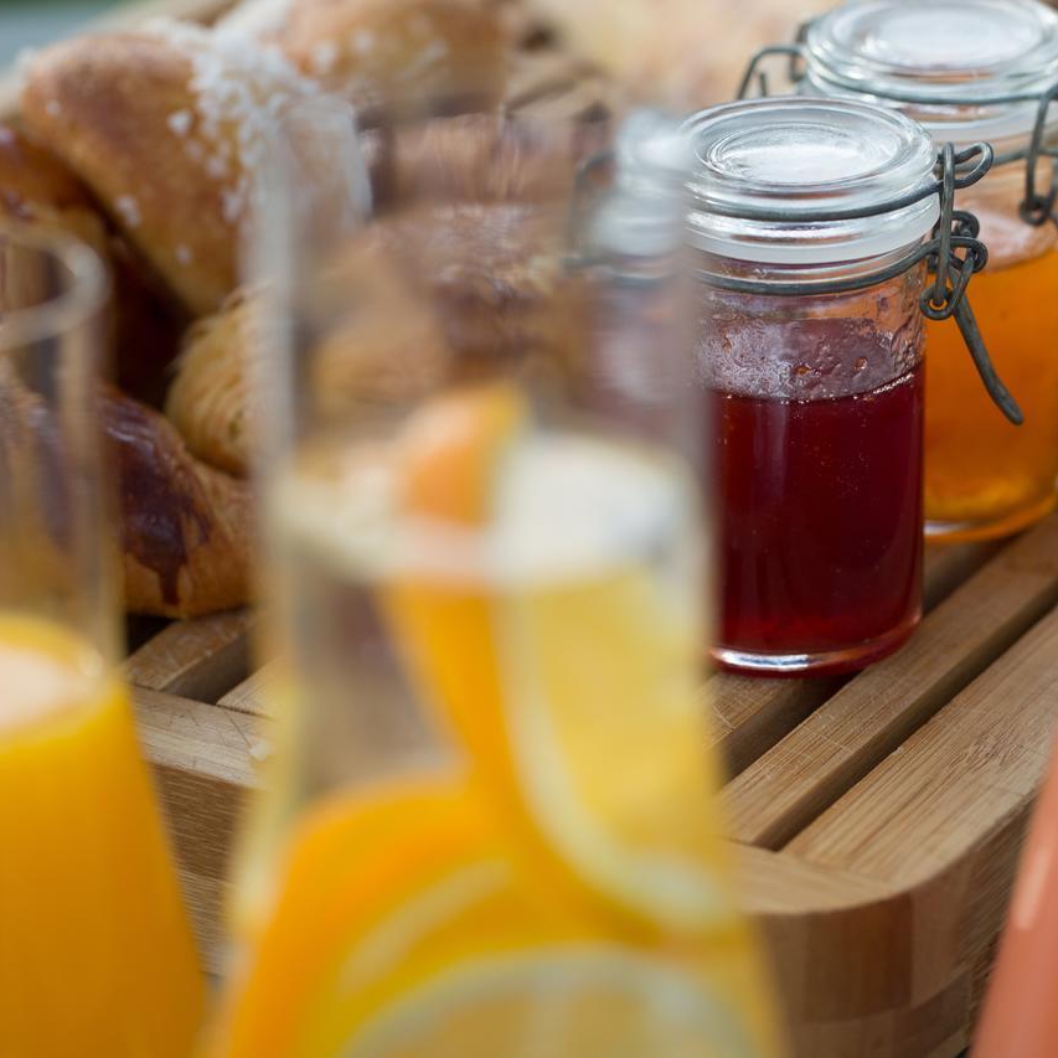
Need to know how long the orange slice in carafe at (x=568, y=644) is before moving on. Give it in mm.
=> 86 mm
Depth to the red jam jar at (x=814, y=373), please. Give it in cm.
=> 76.3 cm
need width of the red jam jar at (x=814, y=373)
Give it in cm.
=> 5.0 cm
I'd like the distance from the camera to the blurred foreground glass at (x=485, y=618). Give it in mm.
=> 500 mm
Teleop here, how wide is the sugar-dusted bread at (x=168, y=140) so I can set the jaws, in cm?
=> 7.9 cm
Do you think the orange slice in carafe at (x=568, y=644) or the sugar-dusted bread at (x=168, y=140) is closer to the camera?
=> the orange slice in carafe
